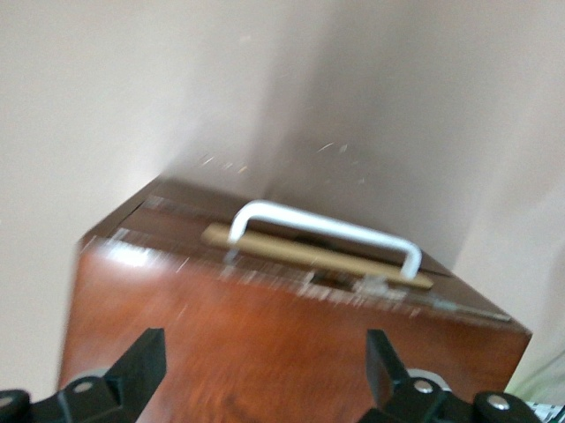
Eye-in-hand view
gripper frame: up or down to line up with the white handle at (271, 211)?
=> up
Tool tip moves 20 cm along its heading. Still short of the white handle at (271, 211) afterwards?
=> nope
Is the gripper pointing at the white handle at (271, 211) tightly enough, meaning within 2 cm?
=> nope
